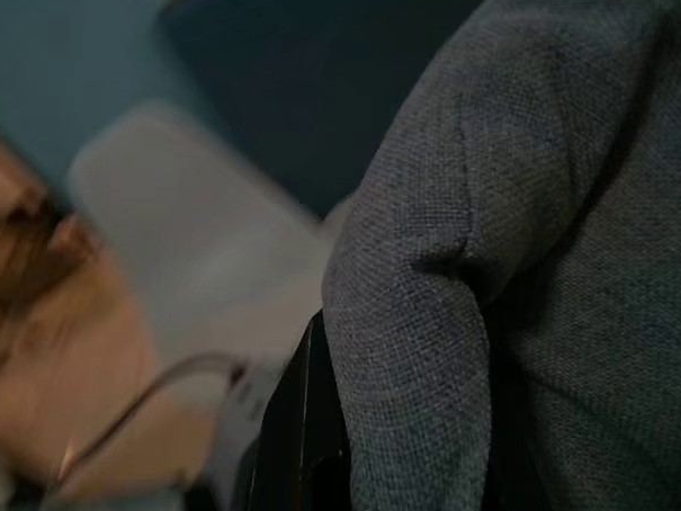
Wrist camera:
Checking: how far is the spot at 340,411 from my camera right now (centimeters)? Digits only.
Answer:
6.6
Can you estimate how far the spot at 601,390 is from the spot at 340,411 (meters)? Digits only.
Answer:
0.046
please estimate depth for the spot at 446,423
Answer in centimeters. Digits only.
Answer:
6.1
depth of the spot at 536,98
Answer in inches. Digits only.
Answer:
2.8
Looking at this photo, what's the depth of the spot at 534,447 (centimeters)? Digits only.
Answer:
7.9
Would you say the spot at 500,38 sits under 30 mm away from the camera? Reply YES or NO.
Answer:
NO
